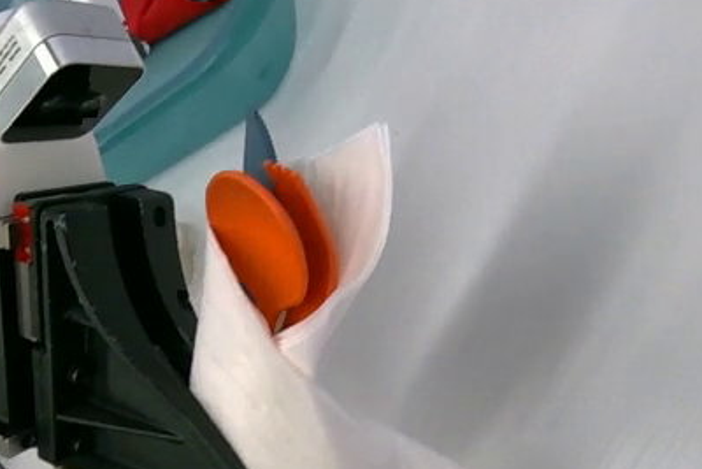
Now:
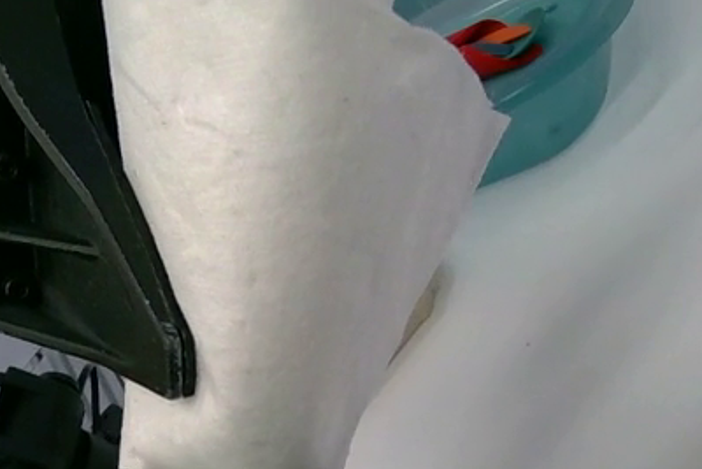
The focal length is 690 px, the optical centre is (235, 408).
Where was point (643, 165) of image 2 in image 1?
[343, 101]
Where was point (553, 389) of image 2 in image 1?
hidden
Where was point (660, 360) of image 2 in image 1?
[384, 294]
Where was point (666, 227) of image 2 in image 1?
hidden
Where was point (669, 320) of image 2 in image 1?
[385, 255]
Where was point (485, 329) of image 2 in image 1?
hidden
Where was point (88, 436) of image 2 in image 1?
out of view
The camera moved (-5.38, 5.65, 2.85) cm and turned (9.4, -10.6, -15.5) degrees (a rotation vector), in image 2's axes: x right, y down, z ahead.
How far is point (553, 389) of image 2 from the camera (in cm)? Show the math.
Same point in image 1: hidden, so can't triangulate
Estimated depth ≈ 37.9 cm
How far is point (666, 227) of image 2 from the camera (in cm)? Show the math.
Same point in image 1: hidden, so can't triangulate
Estimated depth ≈ 37.7 cm
